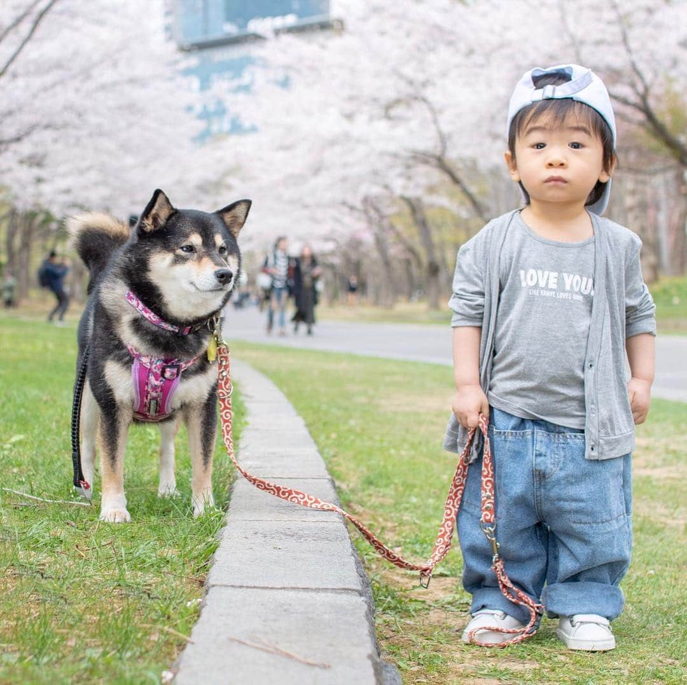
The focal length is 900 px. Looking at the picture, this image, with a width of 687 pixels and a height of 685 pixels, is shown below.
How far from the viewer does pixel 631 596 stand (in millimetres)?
3559

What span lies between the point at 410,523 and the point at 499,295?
1898mm

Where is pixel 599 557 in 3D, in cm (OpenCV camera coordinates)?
(82, 69, 291)

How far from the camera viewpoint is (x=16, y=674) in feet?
6.12

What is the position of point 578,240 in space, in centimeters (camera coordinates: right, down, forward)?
(78, -34, 302)

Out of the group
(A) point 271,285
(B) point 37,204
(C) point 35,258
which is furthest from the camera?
(C) point 35,258

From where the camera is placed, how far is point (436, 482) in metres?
5.40

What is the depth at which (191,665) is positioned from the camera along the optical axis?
1949mm

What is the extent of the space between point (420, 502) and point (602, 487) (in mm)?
2129

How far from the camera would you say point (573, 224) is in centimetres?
305

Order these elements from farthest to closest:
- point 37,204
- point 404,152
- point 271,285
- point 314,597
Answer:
1. point 37,204
2. point 404,152
3. point 271,285
4. point 314,597

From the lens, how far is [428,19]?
25.1 meters

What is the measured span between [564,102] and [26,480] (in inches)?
105

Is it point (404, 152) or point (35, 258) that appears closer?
point (404, 152)

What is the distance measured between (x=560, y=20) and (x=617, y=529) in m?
18.3

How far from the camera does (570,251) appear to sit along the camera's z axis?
298 cm

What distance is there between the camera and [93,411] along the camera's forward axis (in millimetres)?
4133

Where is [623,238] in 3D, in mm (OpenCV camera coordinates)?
(943, -350, 3045)

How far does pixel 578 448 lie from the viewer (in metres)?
2.89

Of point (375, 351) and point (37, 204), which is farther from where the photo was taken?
point (37, 204)

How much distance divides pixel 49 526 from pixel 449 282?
1906 inches

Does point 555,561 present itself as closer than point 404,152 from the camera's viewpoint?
Yes

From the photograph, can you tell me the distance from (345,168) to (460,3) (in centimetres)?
569
